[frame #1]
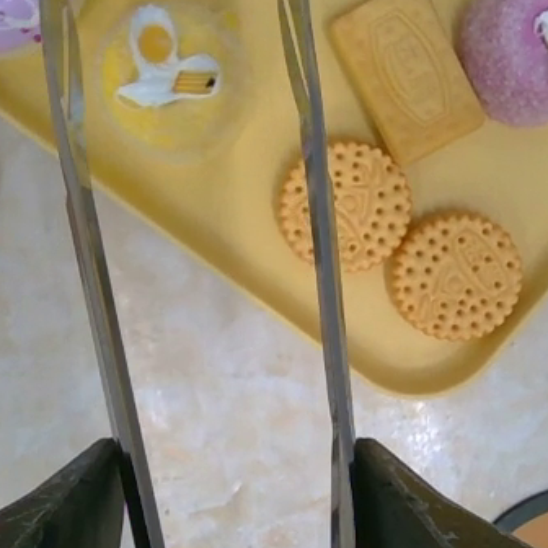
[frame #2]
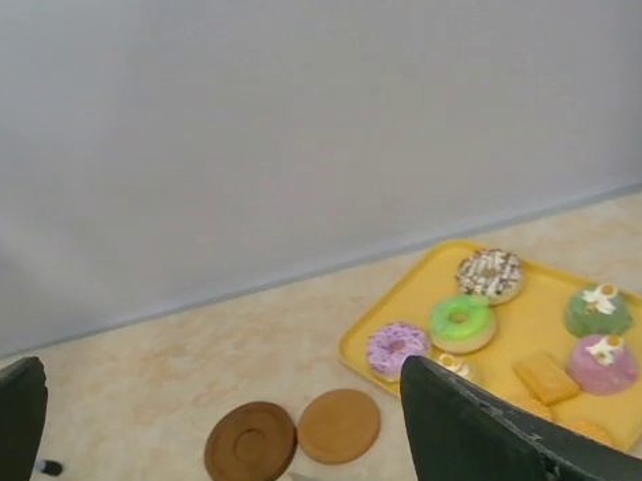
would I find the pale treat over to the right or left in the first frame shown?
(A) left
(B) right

(A)

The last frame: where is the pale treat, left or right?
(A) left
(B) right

(B)

